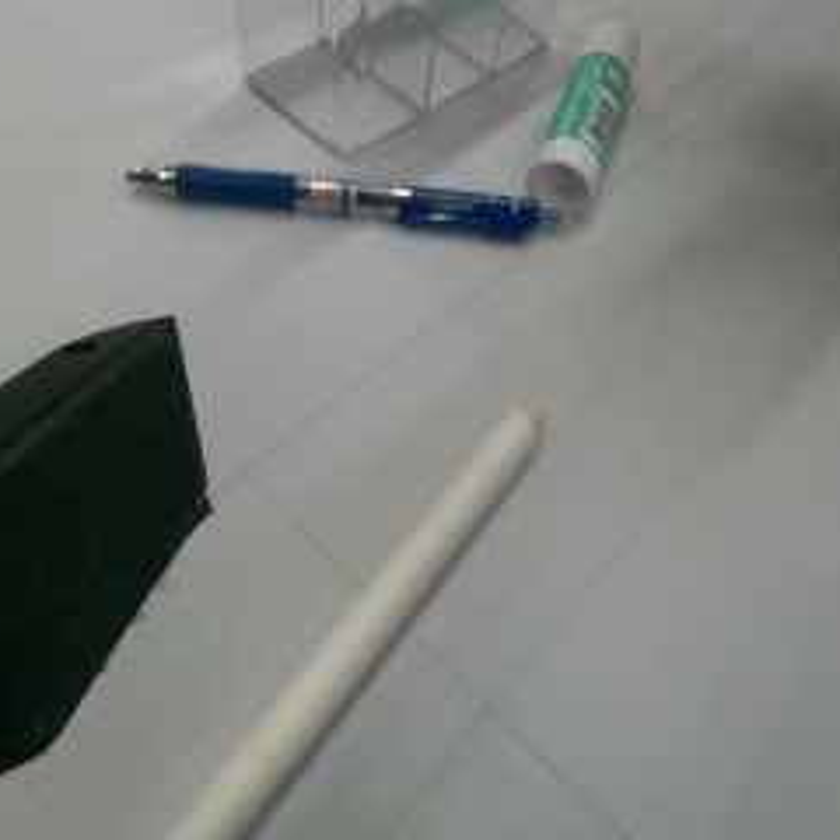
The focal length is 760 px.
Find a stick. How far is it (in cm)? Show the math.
Location: (386, 607)
Opposite edges: (345, 616), (391, 654)
Size in pixels = √((391 - 345)² + (654 - 616)²) = 60 px
True size ≈ 1.5 cm
Distance = focal length × true size / size in pixels = 760 × 1.5 / 60 = 19.0 cm
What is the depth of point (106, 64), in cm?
28.1
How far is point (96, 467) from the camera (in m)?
0.071
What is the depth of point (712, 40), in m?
0.370
